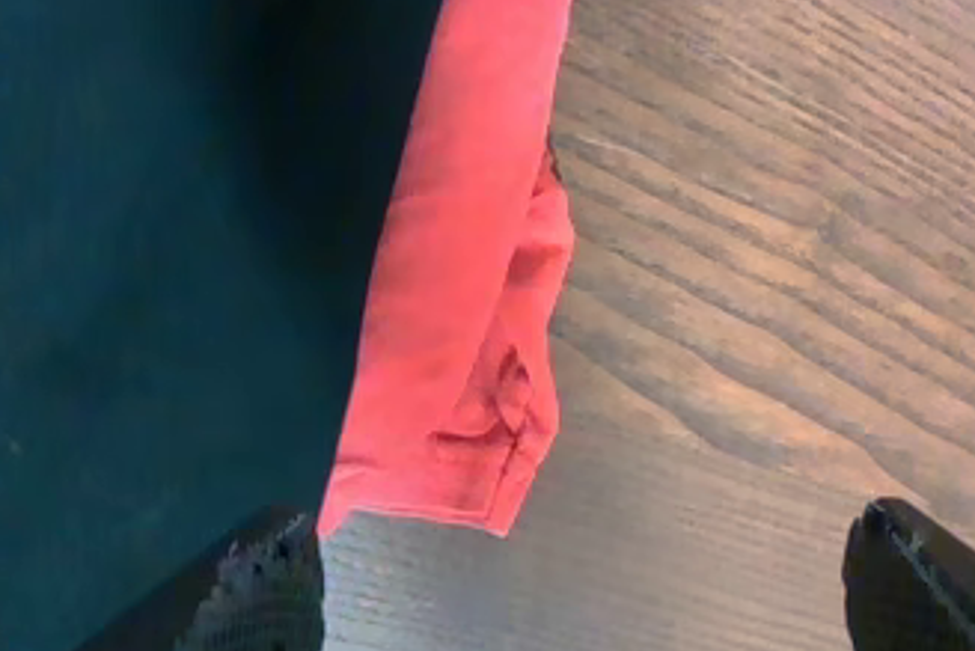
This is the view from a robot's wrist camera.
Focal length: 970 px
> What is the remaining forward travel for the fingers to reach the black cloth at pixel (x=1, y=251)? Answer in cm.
9.6 centimeters.
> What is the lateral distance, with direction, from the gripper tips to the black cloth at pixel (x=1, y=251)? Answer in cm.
11.5 centimeters left.
